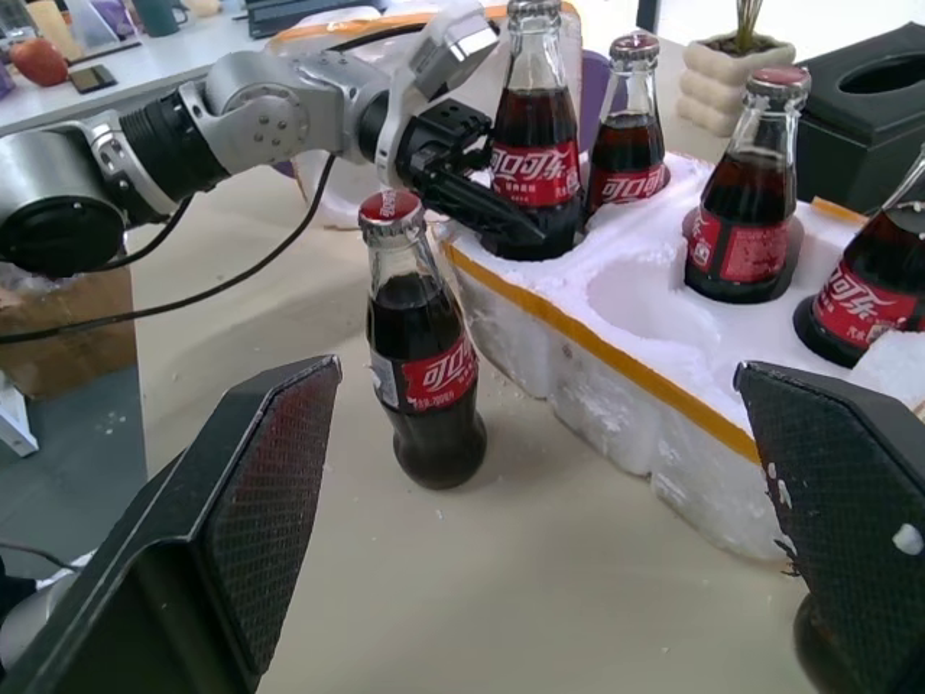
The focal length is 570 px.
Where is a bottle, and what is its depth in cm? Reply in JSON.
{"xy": [425, 362], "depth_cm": 27.4}
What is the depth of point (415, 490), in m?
0.347
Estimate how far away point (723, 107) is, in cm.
62.0
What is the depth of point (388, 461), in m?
0.365
